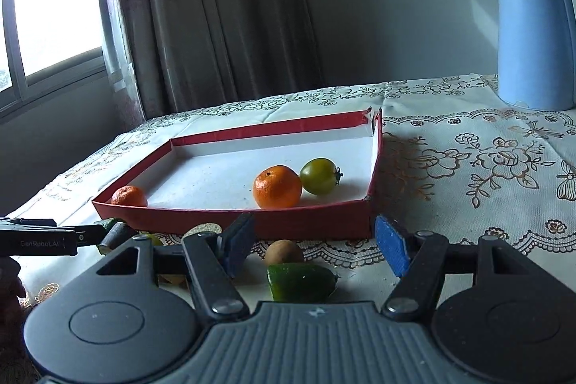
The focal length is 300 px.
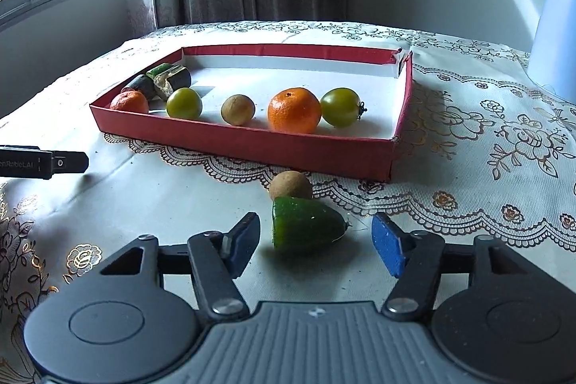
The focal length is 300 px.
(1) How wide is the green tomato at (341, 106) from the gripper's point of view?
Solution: 3.5 centimetres
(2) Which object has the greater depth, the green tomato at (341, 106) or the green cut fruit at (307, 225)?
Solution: It would be the green tomato.
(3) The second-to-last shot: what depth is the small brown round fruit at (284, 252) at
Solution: That's 18.4 centimetres.
